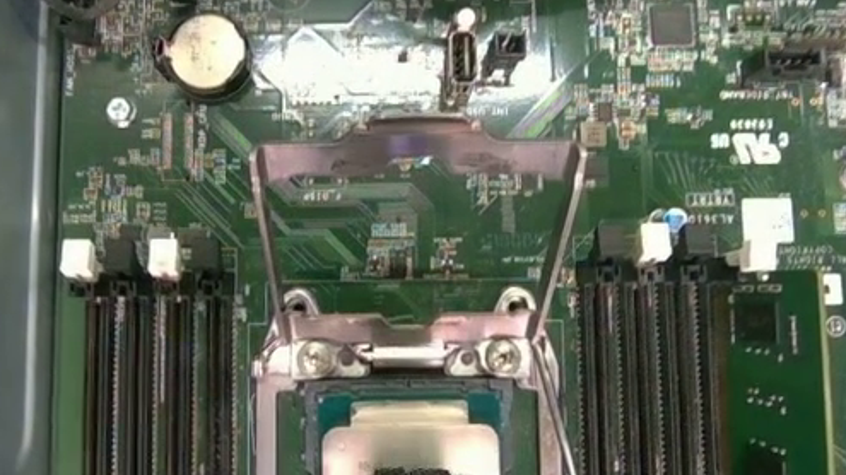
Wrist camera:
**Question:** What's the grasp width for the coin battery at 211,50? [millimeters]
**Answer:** 22 mm

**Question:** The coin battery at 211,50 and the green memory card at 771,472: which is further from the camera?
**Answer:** the coin battery

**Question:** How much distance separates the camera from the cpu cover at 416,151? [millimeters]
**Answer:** 119 mm

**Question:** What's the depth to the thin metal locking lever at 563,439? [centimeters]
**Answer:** 16.8 cm

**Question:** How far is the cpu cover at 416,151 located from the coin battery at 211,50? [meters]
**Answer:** 0.081 m

